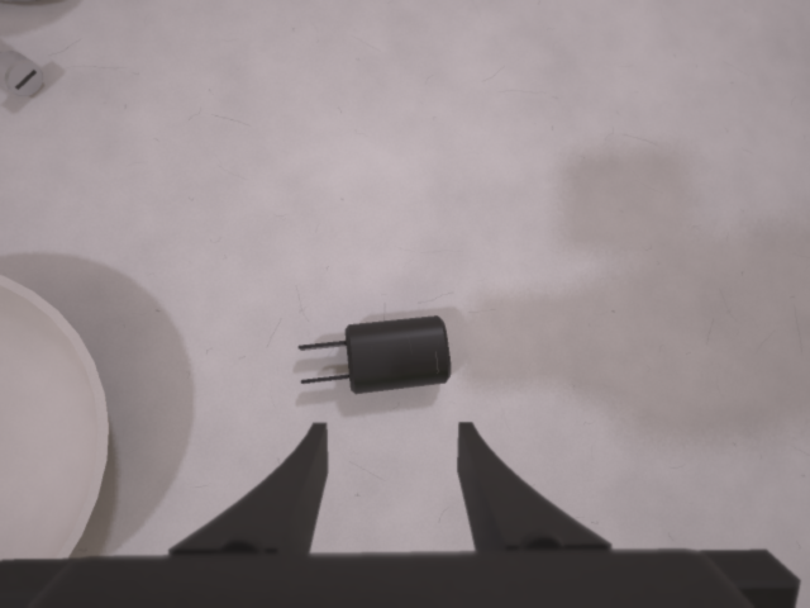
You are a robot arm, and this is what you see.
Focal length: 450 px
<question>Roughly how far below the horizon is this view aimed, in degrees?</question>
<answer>77 deg</answer>
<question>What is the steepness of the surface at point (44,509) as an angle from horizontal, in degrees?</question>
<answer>27 deg</answer>
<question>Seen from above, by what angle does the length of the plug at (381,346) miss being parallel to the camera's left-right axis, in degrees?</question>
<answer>7 deg</answer>
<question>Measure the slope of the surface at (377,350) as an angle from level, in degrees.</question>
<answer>0 deg</answer>
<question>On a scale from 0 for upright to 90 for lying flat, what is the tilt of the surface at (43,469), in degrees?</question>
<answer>90 deg</answer>
